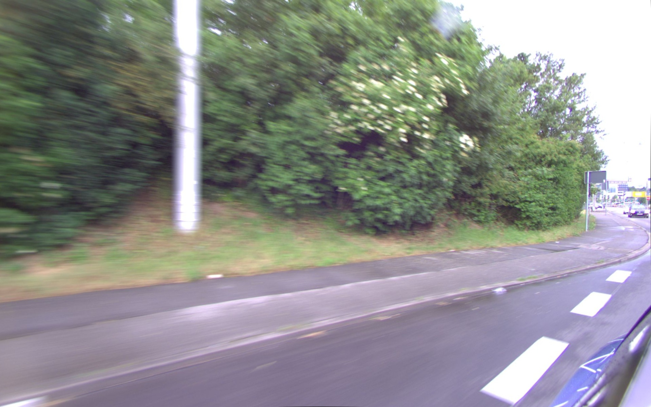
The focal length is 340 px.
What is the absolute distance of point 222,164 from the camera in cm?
863

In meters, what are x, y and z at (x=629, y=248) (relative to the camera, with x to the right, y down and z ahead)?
(9.33, 1.43, 10.18)

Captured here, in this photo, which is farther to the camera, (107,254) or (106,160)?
(106,160)

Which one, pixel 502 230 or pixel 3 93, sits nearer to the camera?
pixel 3 93

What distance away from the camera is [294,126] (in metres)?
7.36

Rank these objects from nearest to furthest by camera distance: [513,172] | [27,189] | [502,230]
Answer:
[27,189]
[502,230]
[513,172]

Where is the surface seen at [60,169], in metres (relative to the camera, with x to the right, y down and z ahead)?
(-4.03, -0.45, 5.20)

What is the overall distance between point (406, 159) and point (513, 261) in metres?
3.34

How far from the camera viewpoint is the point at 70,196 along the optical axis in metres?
5.93

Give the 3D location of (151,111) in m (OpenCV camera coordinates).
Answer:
(-3.77, -1.88, 7.48)

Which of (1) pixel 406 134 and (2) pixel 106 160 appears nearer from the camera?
(2) pixel 106 160

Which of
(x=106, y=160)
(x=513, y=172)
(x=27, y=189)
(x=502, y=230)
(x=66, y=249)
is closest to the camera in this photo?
(x=27, y=189)

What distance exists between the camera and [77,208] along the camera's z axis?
5.93 metres

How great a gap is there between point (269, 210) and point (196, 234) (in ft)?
6.59

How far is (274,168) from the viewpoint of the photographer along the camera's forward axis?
758 centimetres

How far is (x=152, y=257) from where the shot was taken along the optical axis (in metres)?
5.79

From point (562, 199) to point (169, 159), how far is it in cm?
1460

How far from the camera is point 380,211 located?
341 inches

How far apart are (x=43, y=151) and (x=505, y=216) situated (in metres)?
14.7

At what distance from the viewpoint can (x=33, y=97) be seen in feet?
15.3

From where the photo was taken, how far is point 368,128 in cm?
774

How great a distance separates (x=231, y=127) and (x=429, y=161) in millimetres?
5137

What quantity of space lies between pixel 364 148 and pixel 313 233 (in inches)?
104
